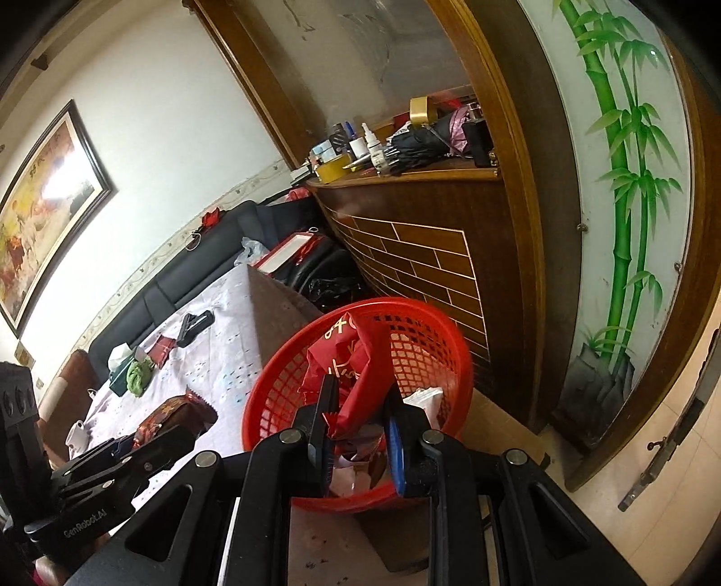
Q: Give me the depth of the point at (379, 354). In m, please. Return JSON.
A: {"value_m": 0.101}
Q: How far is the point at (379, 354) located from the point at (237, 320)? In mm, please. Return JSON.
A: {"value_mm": 471}
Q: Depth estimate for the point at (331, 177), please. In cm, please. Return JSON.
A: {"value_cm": 71.9}
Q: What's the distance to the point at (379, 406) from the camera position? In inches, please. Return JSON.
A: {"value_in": 3.8}
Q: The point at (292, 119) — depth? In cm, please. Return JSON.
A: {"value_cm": 112.0}
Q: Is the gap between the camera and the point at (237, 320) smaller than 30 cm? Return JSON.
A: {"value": false}
